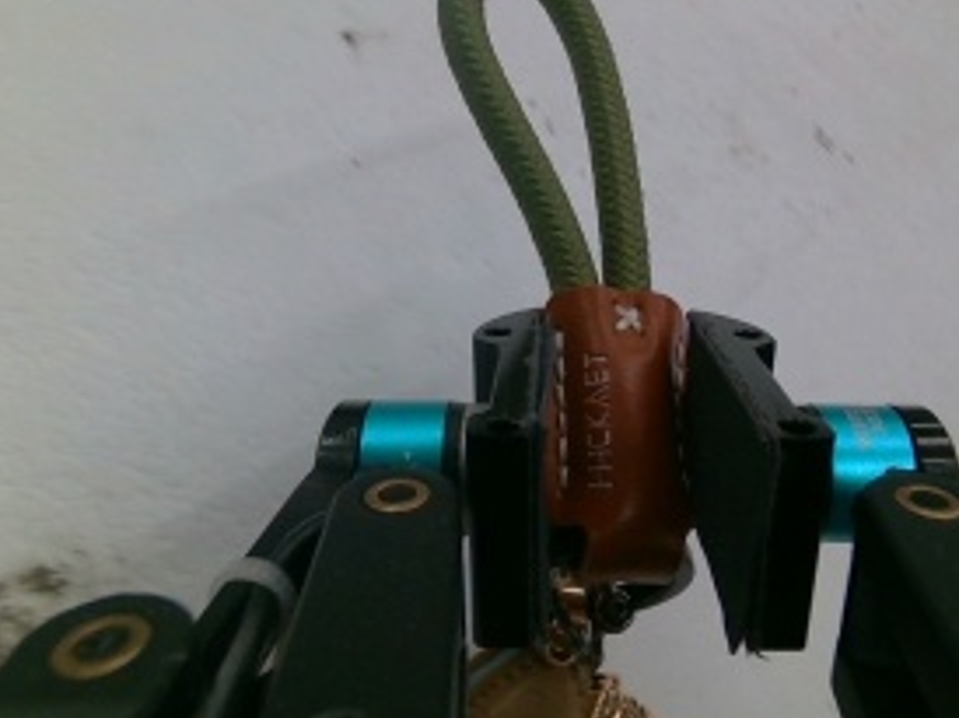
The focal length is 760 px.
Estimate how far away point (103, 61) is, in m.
0.18
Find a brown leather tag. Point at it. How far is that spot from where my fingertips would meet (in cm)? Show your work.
Where the fingertips would meet: pixel (607, 390), depth ~ 11.4 cm
Brown leather tag: pixel (610, 460), depth ~ 9.3 cm
Ahead = object depth - fingertip depth = 9.3 - 11.4 = -2.1 cm
Right of the fingertips ~ -0.1 cm
Down from the fingertips ~ 0.7 cm
Straight-line distance = sqrt(ahead**2 + right**2 + down**2) = sqrt((-2.1)**2 + (-0.1)**2 + 0.7**2) = 2.2 cm
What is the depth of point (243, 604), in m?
0.06
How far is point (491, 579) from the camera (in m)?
0.08
